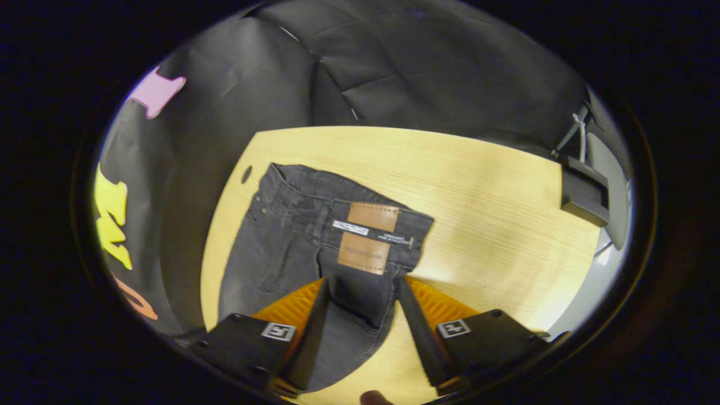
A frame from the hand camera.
How far is point <220, 236> away from point <499, 118> (inches)? -> 45.0 inches
what depth is point <220, 236> at
Report lengths in inches. -> 15.1 inches
For this image, is the camera closer to point <352, 86> or not, when compared with point <324, 156>? Return a boolean. -> false
Estimate, in the real 3D scene, the distance from point <345, 164> to point <358, 94>. Report lengths in inches. -> 27.0 inches
What's the camera depth reading for point <345, 164> (inches)? -> 7.7 inches
How far is point <499, 118> from me, looking through this camera (inches)? -> 20.3 inches
At what distance from the camera does point <358, 94> appear (inches)? -> 25.6 inches
